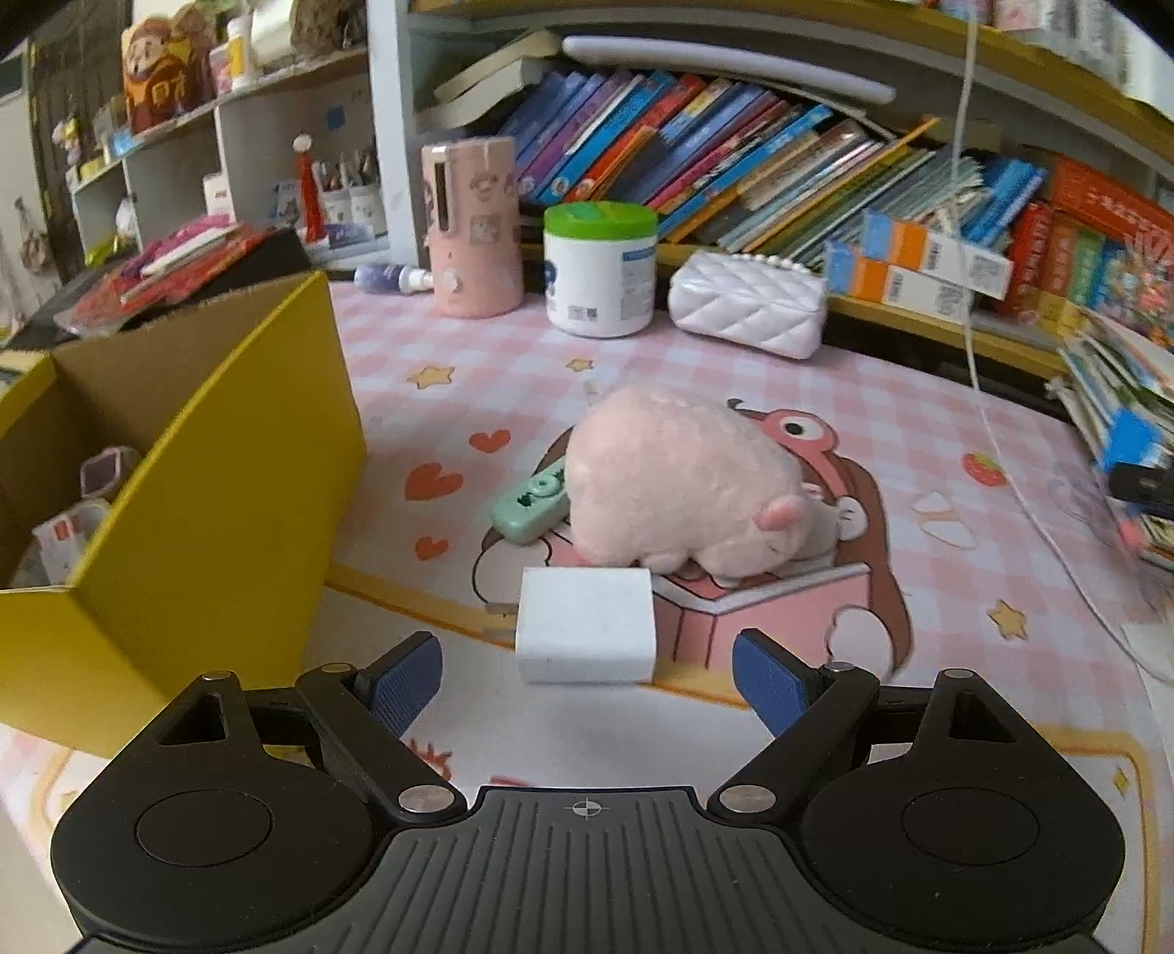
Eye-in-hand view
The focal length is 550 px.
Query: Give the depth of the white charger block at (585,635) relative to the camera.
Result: 19.5 centimetres.
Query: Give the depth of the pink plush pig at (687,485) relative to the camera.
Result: 21.0 centimetres.
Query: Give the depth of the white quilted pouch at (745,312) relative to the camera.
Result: 39.2 centimetres.
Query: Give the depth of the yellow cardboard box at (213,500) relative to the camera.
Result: 15.0 centimetres.
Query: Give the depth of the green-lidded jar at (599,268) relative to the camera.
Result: 39.2 centimetres.
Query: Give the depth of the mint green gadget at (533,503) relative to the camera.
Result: 26.6 centimetres.
